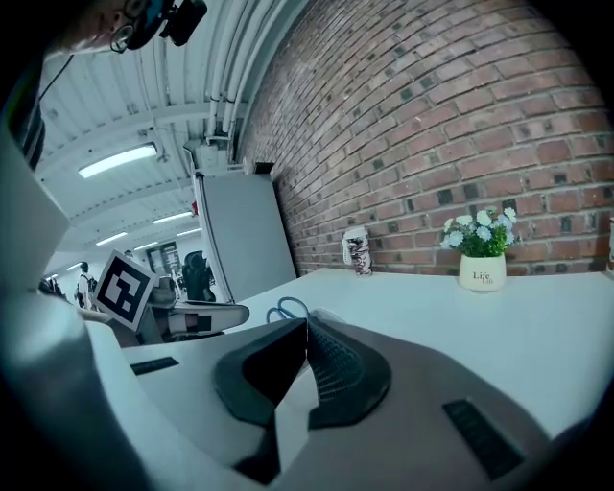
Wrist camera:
<question>What is the depth value of the surface at x=342, y=221, in metres? Digits only.</question>
<answer>0.658</answer>
<question>Camera-to-surface at x=257, y=131 range, in metres? Digits only.</question>
<answer>1.165</answer>
<question>So how far away from us is the surface at x=349, y=173 in this picture, in metres? Digits only.</question>
<answer>0.551</answer>
<question>Range to the surface at x=372, y=144, in metres? Digits only.</question>
<answer>0.430</answer>
